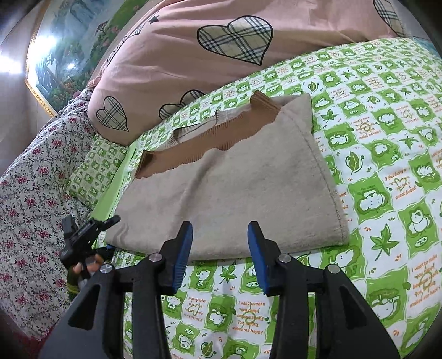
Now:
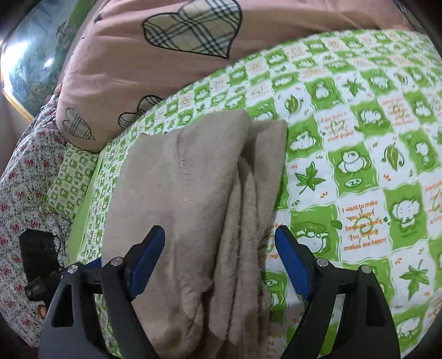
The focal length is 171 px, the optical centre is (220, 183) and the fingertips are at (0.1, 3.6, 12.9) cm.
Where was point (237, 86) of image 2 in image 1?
[271, 82]
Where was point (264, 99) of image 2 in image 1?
[294, 84]
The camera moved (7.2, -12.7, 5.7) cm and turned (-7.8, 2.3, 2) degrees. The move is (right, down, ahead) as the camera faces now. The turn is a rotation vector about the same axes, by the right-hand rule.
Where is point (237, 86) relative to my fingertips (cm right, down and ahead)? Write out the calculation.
Same point in image 1: (271, 82)
Lens distortion: too large to triangulate
Depth by eye ≈ 25.5 cm
Right of the camera ≈ 3.0 cm
Down from the camera ≈ -16.4 cm
Offset = (right, down, depth) − fingertips = (3.0, -16.4, 25.5) − (0.1, 3.6, 12.9) = (2.9, -20.0, 12.6) cm
If I closed now, would that point be between the fingertips? no
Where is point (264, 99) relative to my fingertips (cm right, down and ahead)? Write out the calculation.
Same point in image 1: (294, 84)
Lens distortion: too large to triangulate
Depth by eye ≈ 19.1 cm
Right of the camera ≈ 5.5 cm
Down from the camera ≈ -10.5 cm
Offset = (right, down, depth) − fingertips = (5.5, -10.5, 19.1) − (0.1, 3.6, 12.9) = (5.4, -14.1, 6.2) cm
If I closed now, would that point be between the fingertips? no
